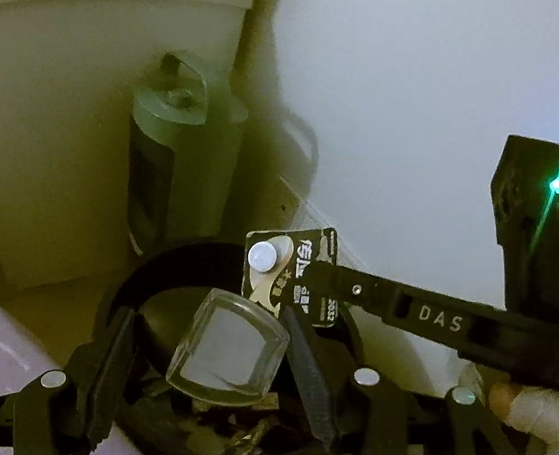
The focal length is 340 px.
The spot at pixel column 489, row 317 appears at a camera distance of 5 in.
The segment joining the spot at pixel column 446, row 110 and the spot at pixel column 26, row 404 has a length of 19 in.
The real-world distance between the spot at pixel column 489, row 317 and the spot at pixel column 137, row 117 is approximately 22 in.
